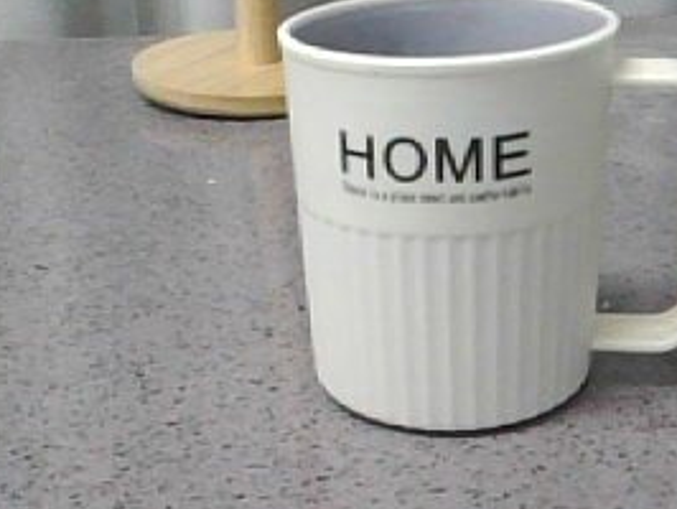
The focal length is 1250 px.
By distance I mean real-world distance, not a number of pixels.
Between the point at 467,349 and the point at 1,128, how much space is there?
1.150 ft

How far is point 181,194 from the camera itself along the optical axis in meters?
0.500

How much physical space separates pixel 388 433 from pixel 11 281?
165mm

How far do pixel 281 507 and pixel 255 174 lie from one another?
0.245 m

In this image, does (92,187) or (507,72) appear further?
(92,187)

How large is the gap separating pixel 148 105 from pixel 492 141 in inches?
14.15

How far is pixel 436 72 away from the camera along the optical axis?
0.280 m

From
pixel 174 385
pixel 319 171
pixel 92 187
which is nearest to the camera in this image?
pixel 319 171

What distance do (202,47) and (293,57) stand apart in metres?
0.377

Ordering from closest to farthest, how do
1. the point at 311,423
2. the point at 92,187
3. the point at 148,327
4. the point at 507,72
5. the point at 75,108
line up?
the point at 507,72
the point at 311,423
the point at 148,327
the point at 92,187
the point at 75,108

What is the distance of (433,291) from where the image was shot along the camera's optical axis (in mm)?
303

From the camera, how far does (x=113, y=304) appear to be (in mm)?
404

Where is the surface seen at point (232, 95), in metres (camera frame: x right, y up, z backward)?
(-0.049, 0.074, -0.590)

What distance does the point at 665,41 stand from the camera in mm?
699

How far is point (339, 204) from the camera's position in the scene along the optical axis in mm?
305

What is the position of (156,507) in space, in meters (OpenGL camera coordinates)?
(-0.043, -0.060, -0.295)

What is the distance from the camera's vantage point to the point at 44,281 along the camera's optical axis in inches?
16.70

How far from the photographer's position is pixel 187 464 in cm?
31.3

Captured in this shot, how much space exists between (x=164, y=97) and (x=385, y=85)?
0.336 metres

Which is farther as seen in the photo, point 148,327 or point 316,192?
point 148,327

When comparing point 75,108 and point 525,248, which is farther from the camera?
point 75,108

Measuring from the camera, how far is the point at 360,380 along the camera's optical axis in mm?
323

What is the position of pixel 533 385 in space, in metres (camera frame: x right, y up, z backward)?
(0.050, -0.034, -0.318)
